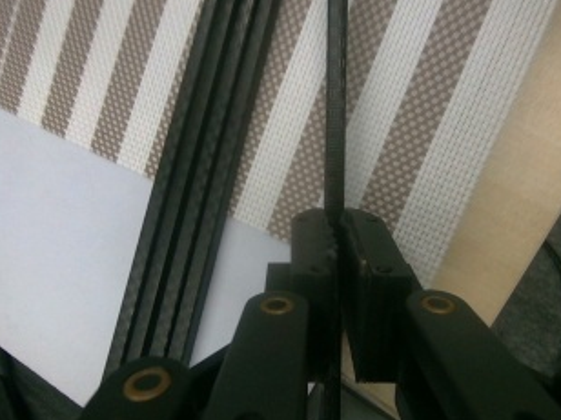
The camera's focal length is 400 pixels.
Query: What's the z-distance of the single black chopstick at (334, 104) from the camera? Report lengths in inches.
Result: Relative to the camera, the single black chopstick at (334, 104) sits at a depth of 4 inches.
Query: does the camera sit more than 4 inches from point (152, 115)
Result: yes
Query: Order the pale sheet at (20, 204) and the striped placemat at (419, 111) by distance to the camera: which is closest?
Result: Out of the pale sheet at (20, 204) and the striped placemat at (419, 111), closest to the camera is the striped placemat.
Query: How do point (44, 148) and point (399, 210) compare, which is closer to the camera?
Result: Out of point (44, 148) and point (399, 210), closest to the camera is point (399, 210).
Query: From the viewpoint of this shot, is point (352, 102) under 10 inches away?
Result: yes
Query: If you measured from the camera, would point (354, 246) or point (128, 322) be closer?
Result: Looking at point (354, 246) and point (128, 322), the camera sits closer to point (354, 246).
Query: How far back from the lens is point (91, 48)? Report lengths in inches.
Result: The z-distance from the camera to point (91, 48) is 5 inches.
Query: How distant is point (354, 246) from the pale sheet at (20, 204)? Report lengths in inches.
Result: Point (354, 246) lies at a distance from the pale sheet at (20, 204) of about 5 inches.
